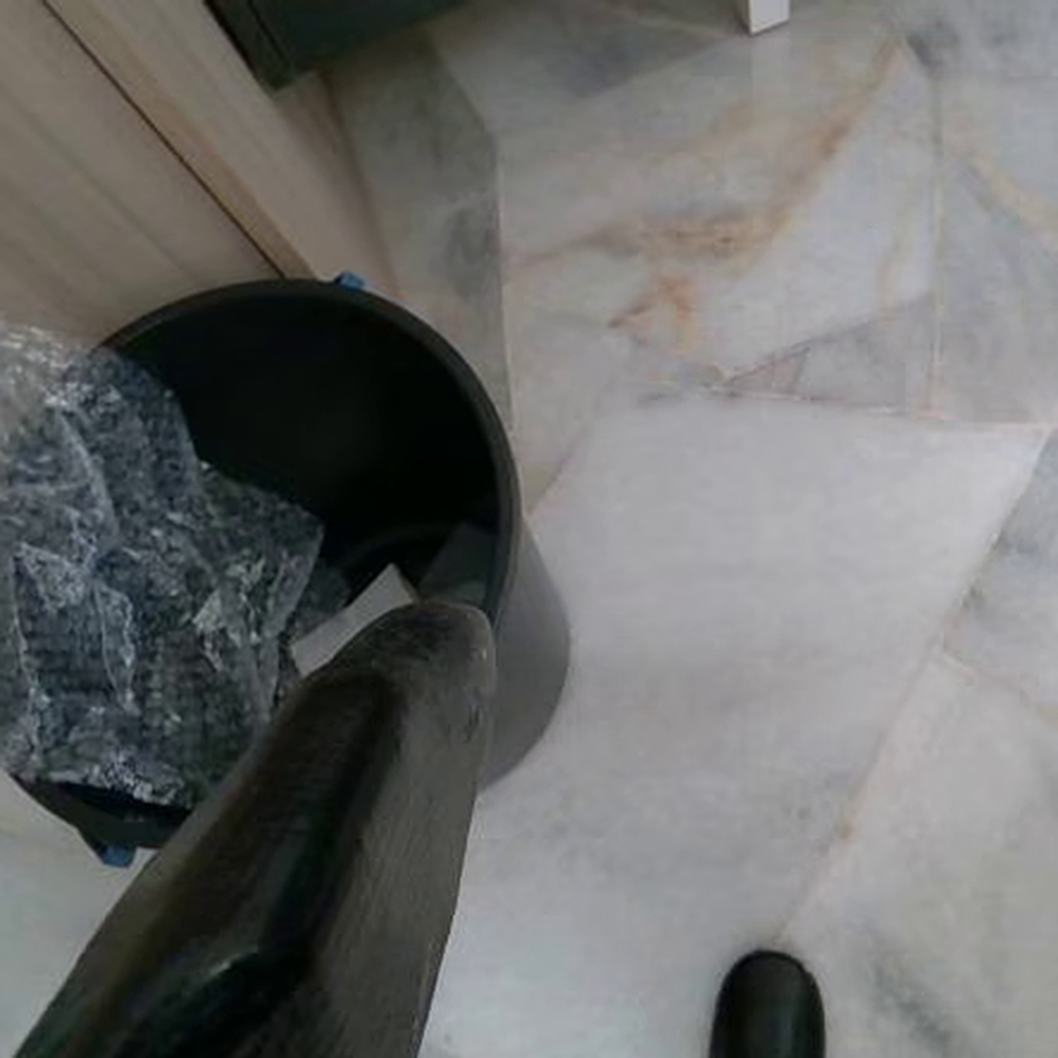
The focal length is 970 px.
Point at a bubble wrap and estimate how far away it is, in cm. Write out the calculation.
Pixel: (110, 589)
Opposite edges: (9, 770), (128, 366)
Size in the image = √((128 - 9)² + (770 - 366)²) = 421 px
Physical size ≈ 20.7 cm
Distance = focal length · physical size / size in the image = 970 · 20.7 / 421 = 47.7 cm
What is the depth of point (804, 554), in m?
0.707
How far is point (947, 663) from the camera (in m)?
0.677
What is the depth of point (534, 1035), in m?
0.639
